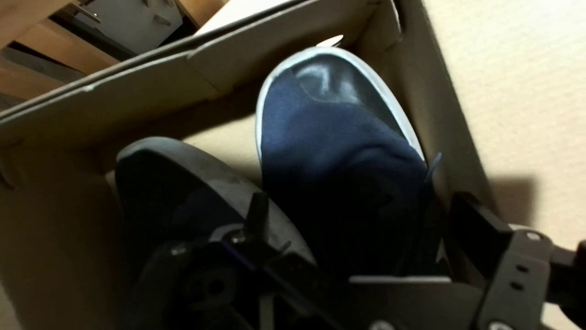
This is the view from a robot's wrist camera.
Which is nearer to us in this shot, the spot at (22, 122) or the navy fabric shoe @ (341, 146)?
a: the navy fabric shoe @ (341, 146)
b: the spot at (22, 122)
b: the spot at (22, 122)
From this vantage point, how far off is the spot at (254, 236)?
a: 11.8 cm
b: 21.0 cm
a: 11.8 cm
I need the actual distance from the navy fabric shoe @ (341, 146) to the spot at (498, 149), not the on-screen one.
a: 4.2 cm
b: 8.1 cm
b: 8.1 cm
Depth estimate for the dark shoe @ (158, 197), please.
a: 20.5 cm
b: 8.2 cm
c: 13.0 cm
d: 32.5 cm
a: 20.5 cm
